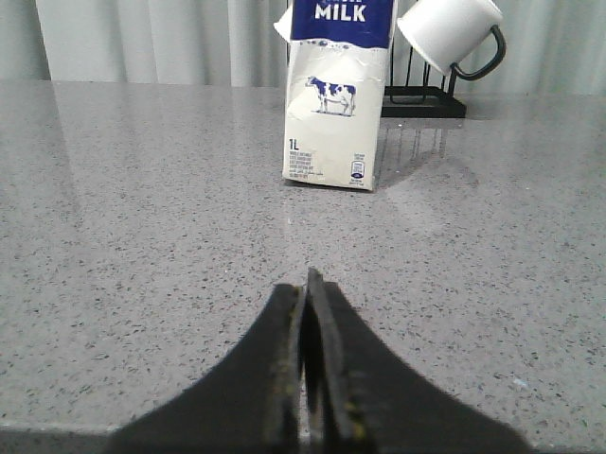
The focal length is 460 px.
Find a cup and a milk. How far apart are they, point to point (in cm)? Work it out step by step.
Cup: at (442, 28), depth ≈ 52.1 cm
Milk: at (339, 37), depth ≈ 32.8 cm
Difference across the image ≈ 15.2 cm
Depth difference = 52.1 - 32.8 = 19.3 cm
Distance = √(difference across the image² + depth difference²) = √(15.2² + 19.3²) = 24.6 cm
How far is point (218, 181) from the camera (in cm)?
39.2
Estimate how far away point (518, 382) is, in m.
0.196
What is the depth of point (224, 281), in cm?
25.9
